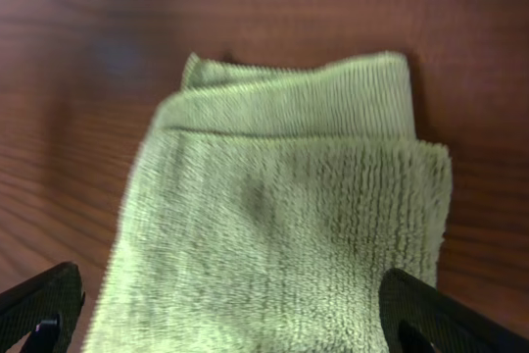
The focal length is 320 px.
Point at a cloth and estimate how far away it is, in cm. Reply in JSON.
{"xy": [287, 199], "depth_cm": 15.3}
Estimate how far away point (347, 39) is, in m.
0.164
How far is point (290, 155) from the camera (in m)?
0.158
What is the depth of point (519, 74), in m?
0.131
